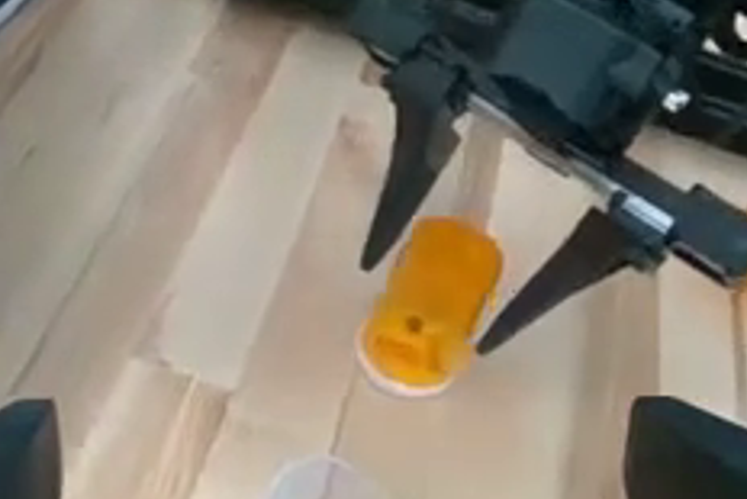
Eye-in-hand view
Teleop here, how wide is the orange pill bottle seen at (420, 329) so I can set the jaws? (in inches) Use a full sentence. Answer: The width across the orange pill bottle seen at (420, 329) works out to 1.6 in.
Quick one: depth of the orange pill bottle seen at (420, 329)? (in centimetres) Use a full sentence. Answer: From the lens, the orange pill bottle seen at (420, 329) is about 42.7 cm away.
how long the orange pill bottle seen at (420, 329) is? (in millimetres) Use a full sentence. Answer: Judging from the image, the orange pill bottle seen at (420, 329) is about 78 mm long.
